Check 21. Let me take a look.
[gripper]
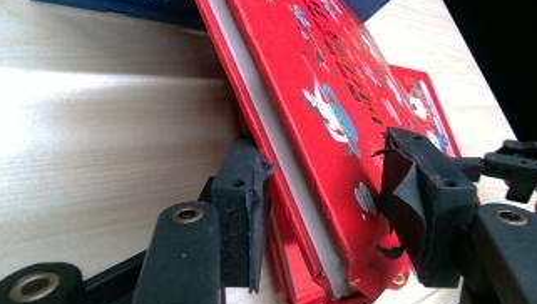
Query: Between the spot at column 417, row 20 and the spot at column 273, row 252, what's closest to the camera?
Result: The spot at column 273, row 252.
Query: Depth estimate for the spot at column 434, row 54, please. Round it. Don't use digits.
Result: Nineteen inches.
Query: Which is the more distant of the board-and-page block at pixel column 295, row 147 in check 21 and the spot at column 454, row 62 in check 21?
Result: The spot at column 454, row 62 in check 21.
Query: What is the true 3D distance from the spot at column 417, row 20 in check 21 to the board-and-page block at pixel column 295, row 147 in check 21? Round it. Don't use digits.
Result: Nineteen inches.
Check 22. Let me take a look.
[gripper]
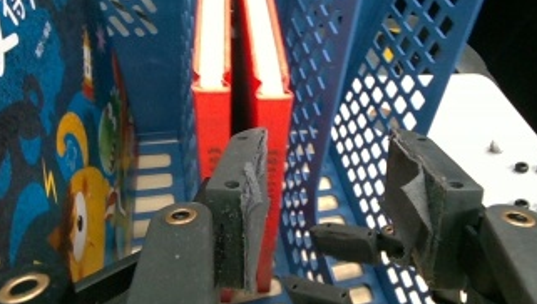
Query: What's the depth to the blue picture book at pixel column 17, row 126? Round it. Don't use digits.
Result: Six inches.
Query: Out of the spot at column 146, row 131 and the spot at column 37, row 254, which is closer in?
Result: The spot at column 37, row 254.
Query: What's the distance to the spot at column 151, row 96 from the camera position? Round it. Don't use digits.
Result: Thirteen inches.
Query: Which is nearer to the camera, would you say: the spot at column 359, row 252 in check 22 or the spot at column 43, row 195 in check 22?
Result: The spot at column 43, row 195 in check 22.
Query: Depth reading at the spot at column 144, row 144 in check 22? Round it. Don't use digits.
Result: Fifteen inches.
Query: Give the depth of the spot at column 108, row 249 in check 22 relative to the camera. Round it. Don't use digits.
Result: Ten inches.
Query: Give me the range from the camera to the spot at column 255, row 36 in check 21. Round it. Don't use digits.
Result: Four inches.
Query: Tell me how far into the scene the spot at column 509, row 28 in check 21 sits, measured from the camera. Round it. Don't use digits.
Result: Thirty-nine inches.
